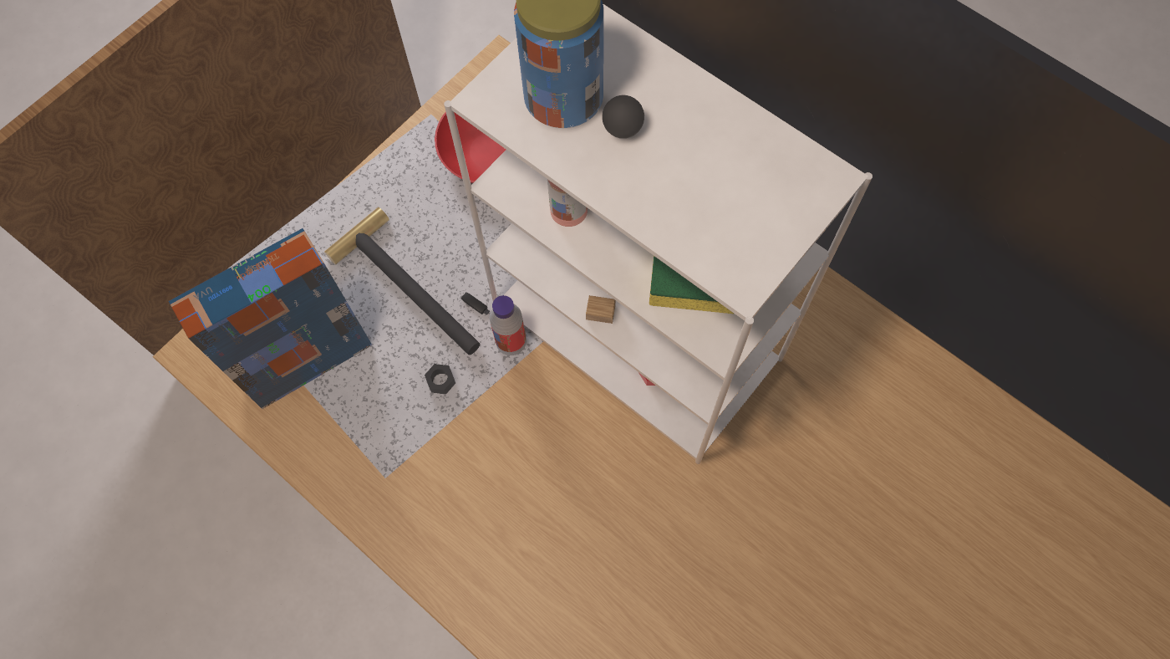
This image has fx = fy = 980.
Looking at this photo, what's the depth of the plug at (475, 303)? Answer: 1.51 metres
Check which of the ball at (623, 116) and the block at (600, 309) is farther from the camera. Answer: the block
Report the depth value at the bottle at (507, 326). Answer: 1.39 metres
